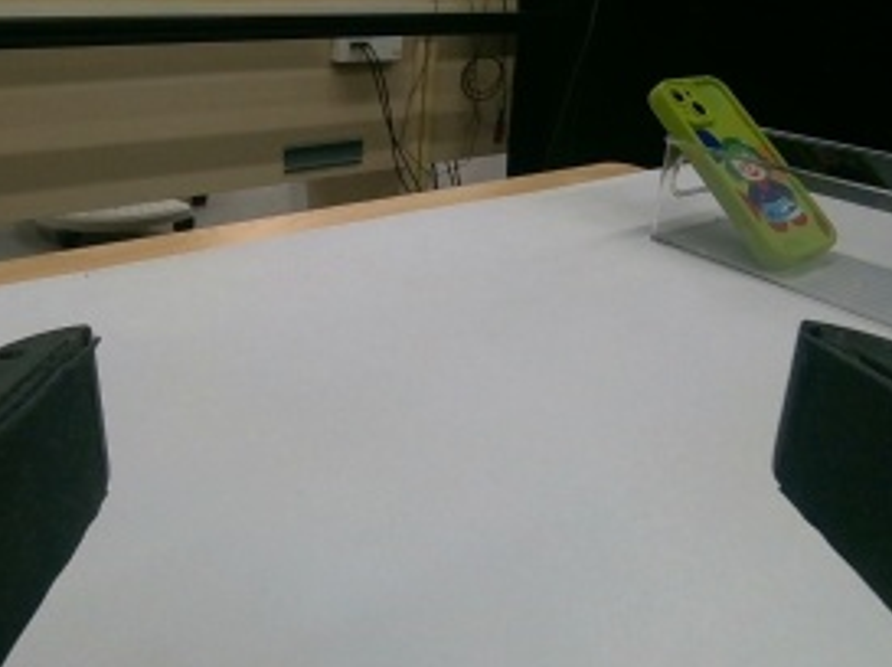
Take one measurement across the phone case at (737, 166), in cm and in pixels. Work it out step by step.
Physical span ≈ 15.6 cm
Edges: (672, 79), (807, 259)
Span in the image = √((807 − 672)² + (259 − 79)²) = 225 px
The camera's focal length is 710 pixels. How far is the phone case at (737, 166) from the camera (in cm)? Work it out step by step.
Depth = focal length × physical span / span in the image = 710 × 15.6 / 225 = 49.2 cm
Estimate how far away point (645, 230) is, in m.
0.54
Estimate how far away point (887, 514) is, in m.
0.08
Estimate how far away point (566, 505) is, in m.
0.26
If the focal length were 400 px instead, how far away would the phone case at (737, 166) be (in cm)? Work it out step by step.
Depth = focal length × physical span / span in the image = 400 × 15.6 / 225 = 27.7 cm
